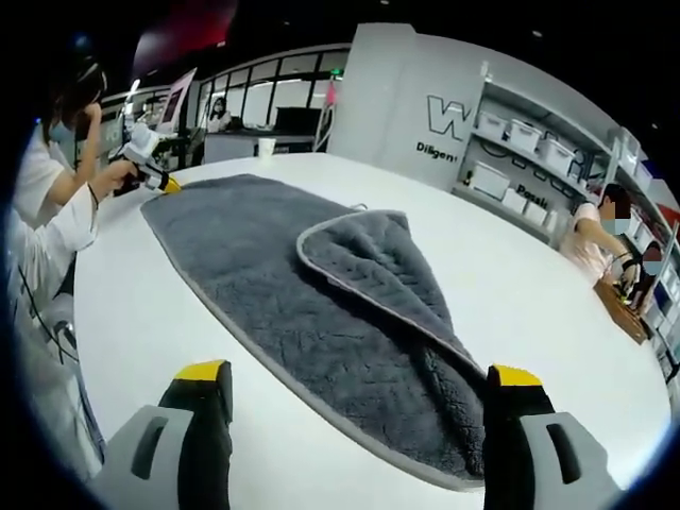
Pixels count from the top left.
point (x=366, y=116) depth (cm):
230
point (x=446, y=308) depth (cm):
23
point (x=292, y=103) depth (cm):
319
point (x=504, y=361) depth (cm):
20
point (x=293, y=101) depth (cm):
317
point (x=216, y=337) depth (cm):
16
